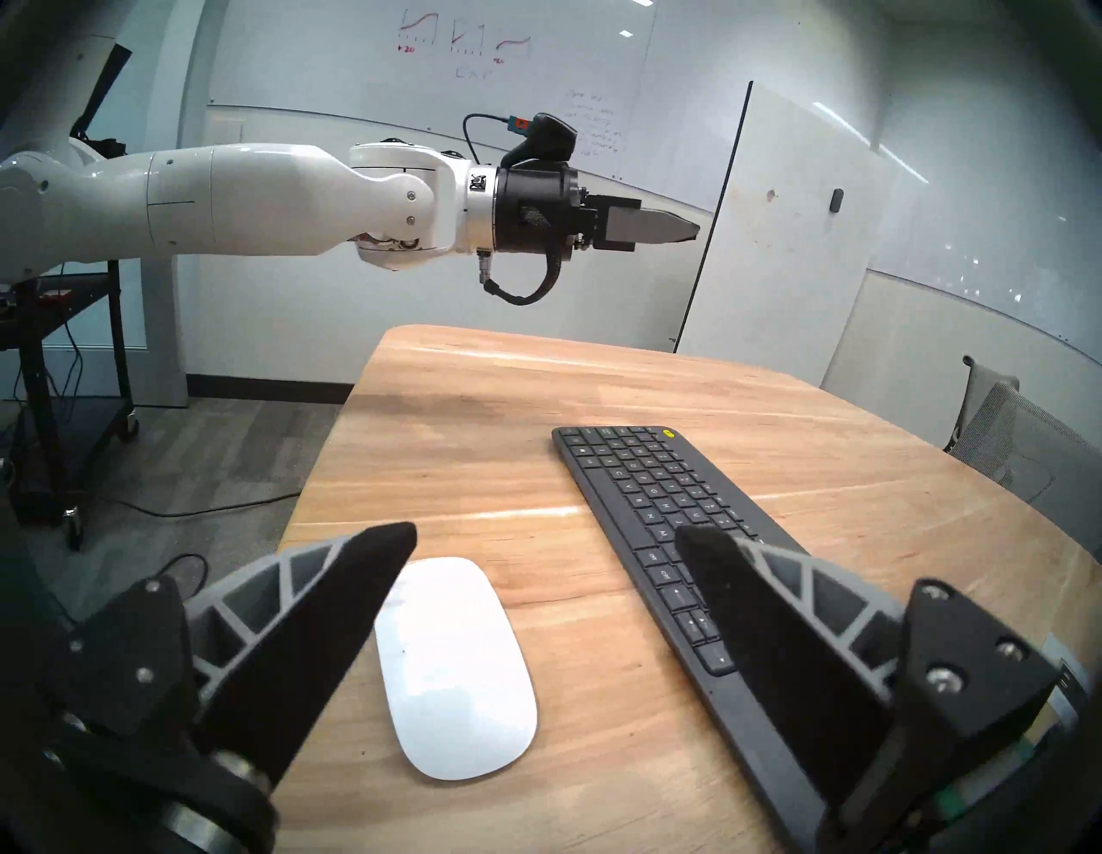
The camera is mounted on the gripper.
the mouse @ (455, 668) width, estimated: 5.8 cm
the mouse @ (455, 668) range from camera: 16.1 cm
